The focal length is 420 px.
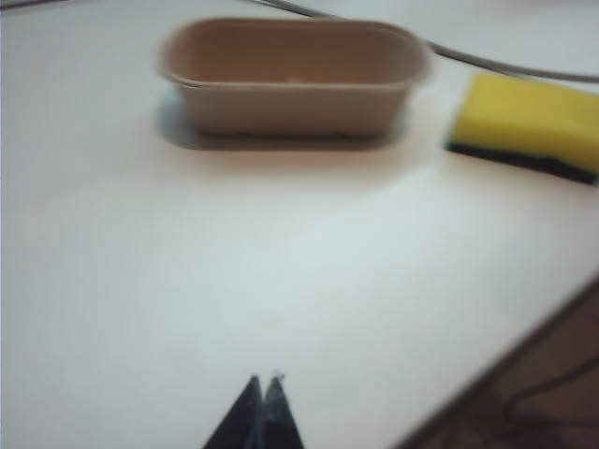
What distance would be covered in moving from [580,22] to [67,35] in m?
0.550

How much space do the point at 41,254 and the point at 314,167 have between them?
165 millimetres

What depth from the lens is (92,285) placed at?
213 mm

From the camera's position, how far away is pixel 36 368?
0.182 metres

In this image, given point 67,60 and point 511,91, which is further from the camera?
point 67,60

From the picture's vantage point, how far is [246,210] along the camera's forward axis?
10.01 inches

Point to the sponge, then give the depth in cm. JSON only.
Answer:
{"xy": [529, 126], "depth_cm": 27.3}

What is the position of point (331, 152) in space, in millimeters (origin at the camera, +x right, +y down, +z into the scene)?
(17, -51, 296)

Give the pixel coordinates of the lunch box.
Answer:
(291, 80)

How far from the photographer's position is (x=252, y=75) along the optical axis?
1.137 feet

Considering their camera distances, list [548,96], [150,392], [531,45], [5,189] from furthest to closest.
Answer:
1. [531,45]
2. [548,96]
3. [5,189]
4. [150,392]

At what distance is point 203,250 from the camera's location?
0.231 m

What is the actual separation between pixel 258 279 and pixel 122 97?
21.4cm

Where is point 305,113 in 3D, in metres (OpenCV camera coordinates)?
(-0.001, -0.076, 0.288)

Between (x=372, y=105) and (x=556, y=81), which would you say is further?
(x=556, y=81)

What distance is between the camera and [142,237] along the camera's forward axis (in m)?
0.237

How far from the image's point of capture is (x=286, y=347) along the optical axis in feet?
0.633

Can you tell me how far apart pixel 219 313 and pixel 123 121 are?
0.189m

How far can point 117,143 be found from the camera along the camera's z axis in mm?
296
